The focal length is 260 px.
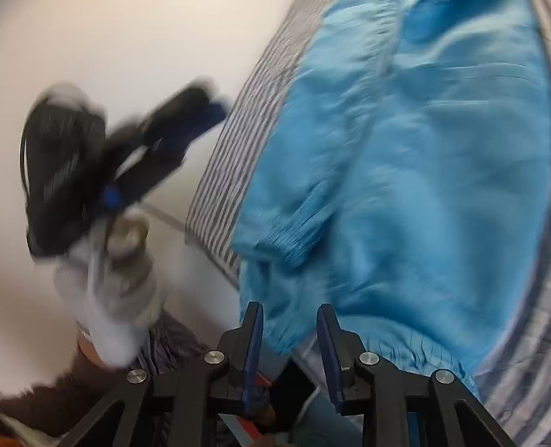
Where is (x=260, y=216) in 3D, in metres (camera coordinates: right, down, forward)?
(-0.014, -0.006, 0.250)

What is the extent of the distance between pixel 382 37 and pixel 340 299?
9.24 inches

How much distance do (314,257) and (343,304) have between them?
4.7 cm

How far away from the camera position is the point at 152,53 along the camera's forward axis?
43.4 cm

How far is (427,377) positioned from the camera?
0.203 feet

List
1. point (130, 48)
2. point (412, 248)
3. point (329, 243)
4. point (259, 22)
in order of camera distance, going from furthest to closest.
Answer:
point (259, 22) → point (130, 48) → point (329, 243) → point (412, 248)

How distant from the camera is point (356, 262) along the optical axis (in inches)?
6.06

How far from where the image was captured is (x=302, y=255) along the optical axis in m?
0.198

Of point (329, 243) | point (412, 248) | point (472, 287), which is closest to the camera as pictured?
point (472, 287)

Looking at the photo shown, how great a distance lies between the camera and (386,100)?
161mm

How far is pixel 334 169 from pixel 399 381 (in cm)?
16.0

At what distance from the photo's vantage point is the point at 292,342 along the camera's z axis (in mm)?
180

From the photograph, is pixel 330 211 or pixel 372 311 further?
pixel 330 211

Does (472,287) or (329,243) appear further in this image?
(329,243)

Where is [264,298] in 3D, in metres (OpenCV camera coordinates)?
(-0.010, 0.065, 0.219)

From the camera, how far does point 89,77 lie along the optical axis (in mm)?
375

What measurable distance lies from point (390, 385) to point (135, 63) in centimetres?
64.1

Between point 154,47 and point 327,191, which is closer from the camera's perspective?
point 327,191

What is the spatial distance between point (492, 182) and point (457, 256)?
4.4cm

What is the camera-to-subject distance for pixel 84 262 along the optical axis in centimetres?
16.1

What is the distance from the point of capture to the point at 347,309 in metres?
0.152

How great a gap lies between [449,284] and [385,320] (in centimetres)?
4.3

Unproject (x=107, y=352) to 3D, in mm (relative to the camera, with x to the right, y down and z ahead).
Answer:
(-155, 115, 175)
